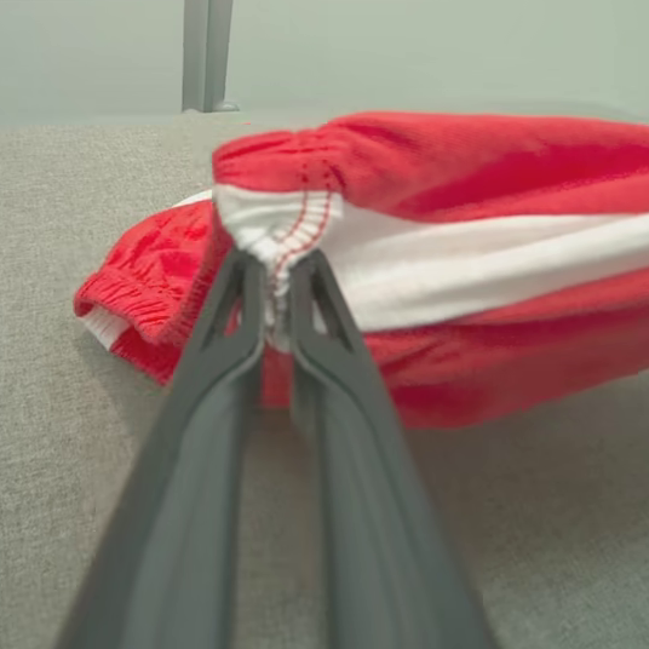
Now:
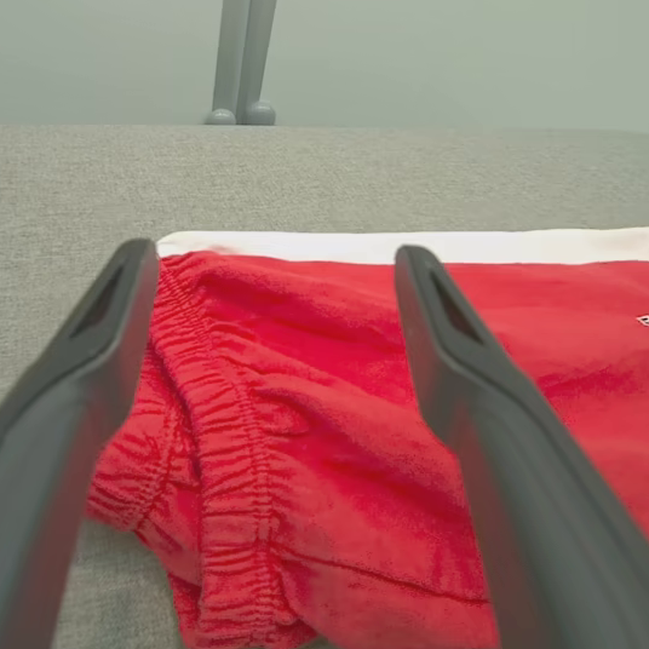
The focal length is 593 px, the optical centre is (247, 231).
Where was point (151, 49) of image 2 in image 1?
[124, 59]
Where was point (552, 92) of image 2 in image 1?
[491, 76]
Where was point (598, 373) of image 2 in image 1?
hidden
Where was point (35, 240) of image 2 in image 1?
[41, 193]
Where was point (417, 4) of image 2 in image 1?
[358, 4]
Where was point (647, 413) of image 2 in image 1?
hidden
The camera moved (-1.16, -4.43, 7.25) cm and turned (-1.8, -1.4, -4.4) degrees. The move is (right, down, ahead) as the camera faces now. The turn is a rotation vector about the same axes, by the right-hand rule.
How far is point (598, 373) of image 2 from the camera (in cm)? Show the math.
Match in image 1: hidden, so can't triangulate
Depth ≈ 23.7 cm
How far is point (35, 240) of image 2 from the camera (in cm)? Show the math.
Match in image 1: (41, 193)
Lens distortion: small
Corrected for the turn = (41, 193) rotated by (1.8, 1.4, 4.4) degrees = (61, 160)
Parallax in y = 160 - 240 = -80 px
Pixels from centre = 160 - 231 = -71 px
Depth = (focal length × move down - pixels from centre × move ahead) / parallax = (593 × (-4.43) - (-71) × 7.25) / (-80) = (-2626.99 - (-514.75)) / (-80) = -2112.24 / (-80) = 26.4 cm
